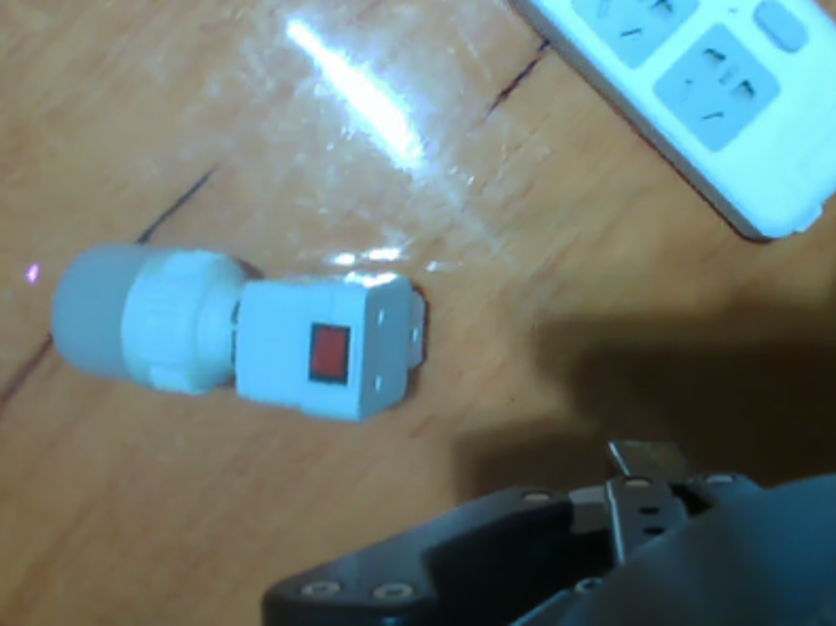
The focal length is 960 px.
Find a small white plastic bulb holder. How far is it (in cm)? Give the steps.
Position in the image: (181, 327)
Opposite edges: (54, 308), (423, 353)
Size in the image = √((423 - 54)² + (353 - 308)²) = 372 px
Physical size ≈ 12.8 cm
Depth = focal length × physical size / size in the image = 960 × 12.8 / 372 = 33.0 cm
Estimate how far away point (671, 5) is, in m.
0.34
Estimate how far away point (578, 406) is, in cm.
37.8
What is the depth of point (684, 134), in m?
0.34
